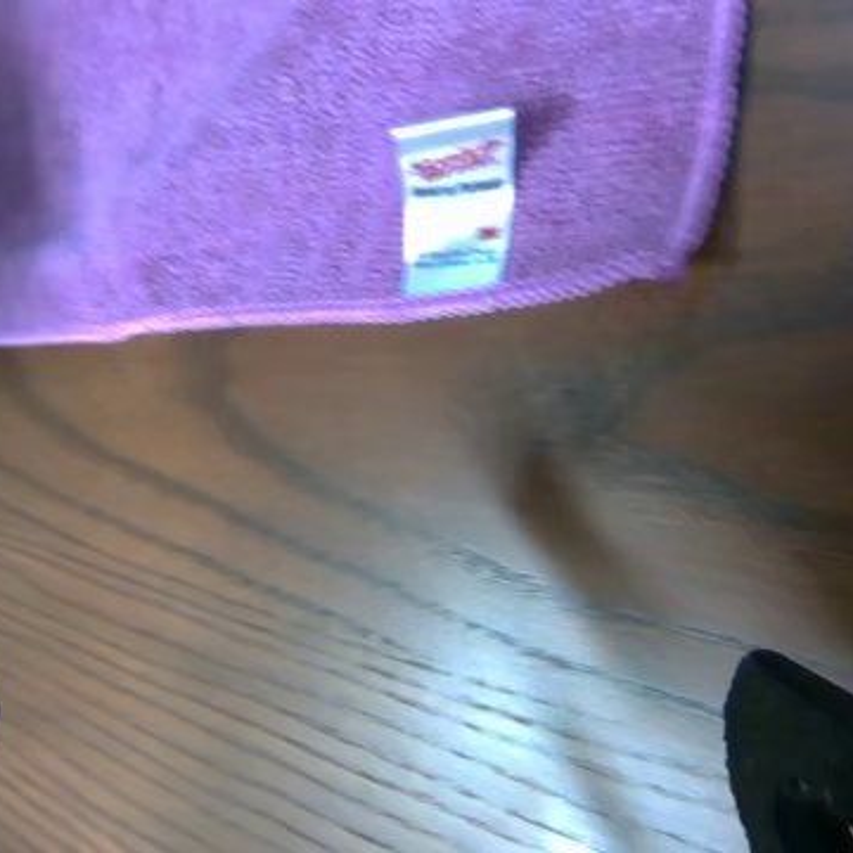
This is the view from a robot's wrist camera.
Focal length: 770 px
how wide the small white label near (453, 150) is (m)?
0.020 m

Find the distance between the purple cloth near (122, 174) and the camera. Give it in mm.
201 mm

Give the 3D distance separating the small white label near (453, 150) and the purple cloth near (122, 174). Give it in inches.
4.0 in

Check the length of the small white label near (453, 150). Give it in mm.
31 mm

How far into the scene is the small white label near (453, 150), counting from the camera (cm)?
14.1 cm

